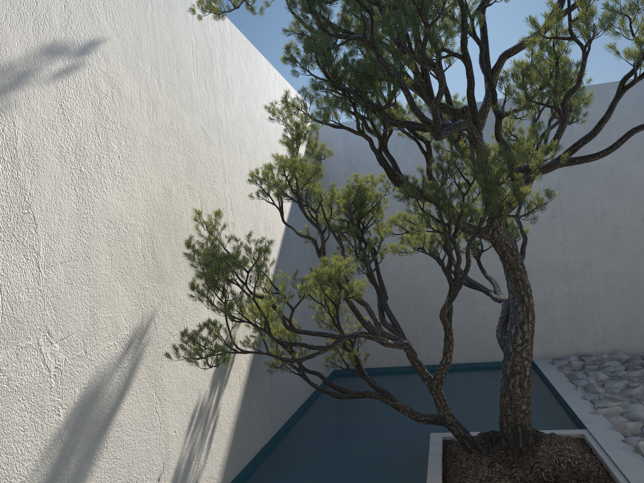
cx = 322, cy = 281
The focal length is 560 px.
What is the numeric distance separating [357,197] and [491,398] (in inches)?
86.3

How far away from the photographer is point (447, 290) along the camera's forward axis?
6.02 meters

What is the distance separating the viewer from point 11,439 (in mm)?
1703

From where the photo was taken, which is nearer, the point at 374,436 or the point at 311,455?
the point at 311,455

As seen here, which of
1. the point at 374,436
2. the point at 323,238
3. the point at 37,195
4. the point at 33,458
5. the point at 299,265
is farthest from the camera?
the point at 299,265

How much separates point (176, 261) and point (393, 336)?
127 cm

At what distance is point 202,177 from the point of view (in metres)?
3.25

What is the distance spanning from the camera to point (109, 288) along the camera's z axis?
2.27 metres

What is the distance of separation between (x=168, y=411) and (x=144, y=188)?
1056 millimetres

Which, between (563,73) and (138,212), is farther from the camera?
(138,212)

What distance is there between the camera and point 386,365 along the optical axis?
20.4 feet

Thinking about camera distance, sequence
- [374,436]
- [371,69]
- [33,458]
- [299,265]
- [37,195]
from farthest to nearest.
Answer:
[299,265], [374,436], [371,69], [37,195], [33,458]

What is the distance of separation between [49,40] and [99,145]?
42 centimetres

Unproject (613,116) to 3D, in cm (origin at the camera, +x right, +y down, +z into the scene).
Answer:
(292, -166, 557)

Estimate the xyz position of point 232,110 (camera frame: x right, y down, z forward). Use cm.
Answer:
(-62, -118, 383)

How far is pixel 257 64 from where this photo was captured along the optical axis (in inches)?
176

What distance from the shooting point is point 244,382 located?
3.63 metres

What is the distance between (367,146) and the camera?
6117 millimetres

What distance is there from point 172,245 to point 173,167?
0.42 meters

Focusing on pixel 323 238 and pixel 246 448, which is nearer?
pixel 323 238

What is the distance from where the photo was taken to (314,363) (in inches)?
216

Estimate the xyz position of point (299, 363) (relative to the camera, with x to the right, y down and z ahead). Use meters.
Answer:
(-0.14, 0.50, 3.40)

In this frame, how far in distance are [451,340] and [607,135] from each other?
3769mm
